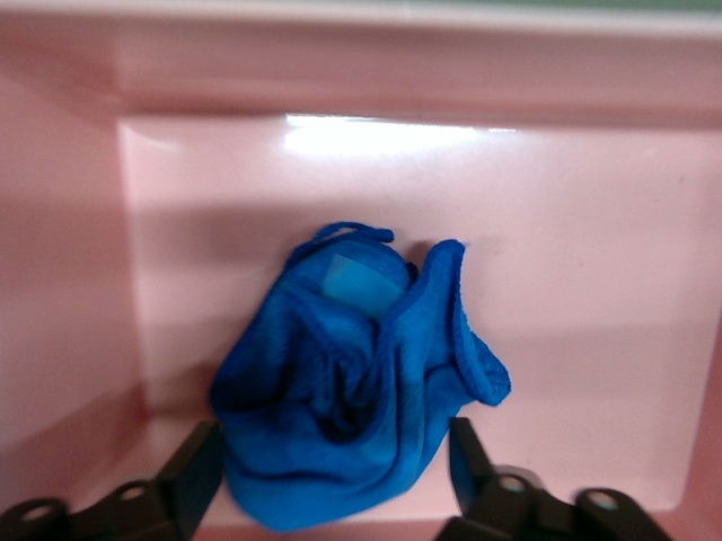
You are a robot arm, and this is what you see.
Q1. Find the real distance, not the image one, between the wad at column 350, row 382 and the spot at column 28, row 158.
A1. 147 mm.

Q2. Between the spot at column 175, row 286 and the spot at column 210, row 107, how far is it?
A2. 84 mm.

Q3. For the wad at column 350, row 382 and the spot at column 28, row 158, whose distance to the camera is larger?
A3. The wad at column 350, row 382.

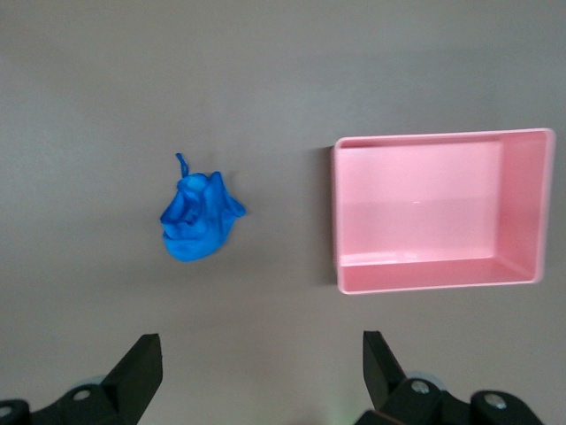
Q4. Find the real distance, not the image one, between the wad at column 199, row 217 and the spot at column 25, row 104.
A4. 349 mm.

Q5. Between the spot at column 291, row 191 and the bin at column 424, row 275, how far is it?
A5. 270 mm.

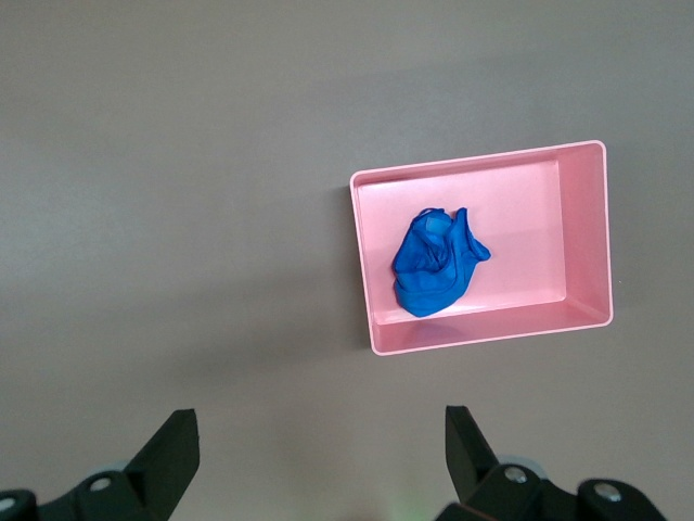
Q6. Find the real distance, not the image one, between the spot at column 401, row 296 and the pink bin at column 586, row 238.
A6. 268 mm.

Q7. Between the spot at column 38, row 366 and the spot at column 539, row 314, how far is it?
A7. 781 mm.

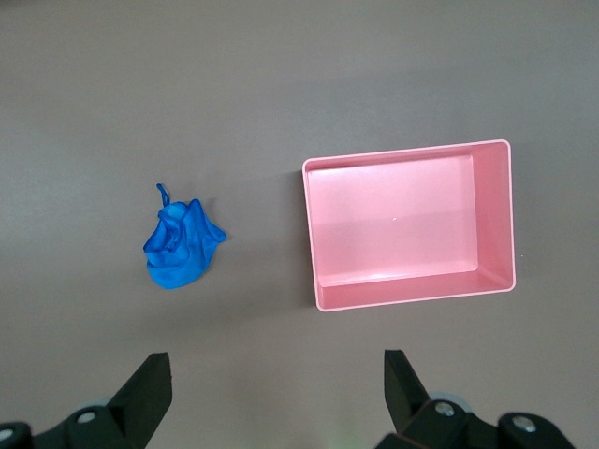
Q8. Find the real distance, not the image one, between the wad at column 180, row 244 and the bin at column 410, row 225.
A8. 411 mm.

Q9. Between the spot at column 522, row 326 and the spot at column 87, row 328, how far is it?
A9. 827 mm.

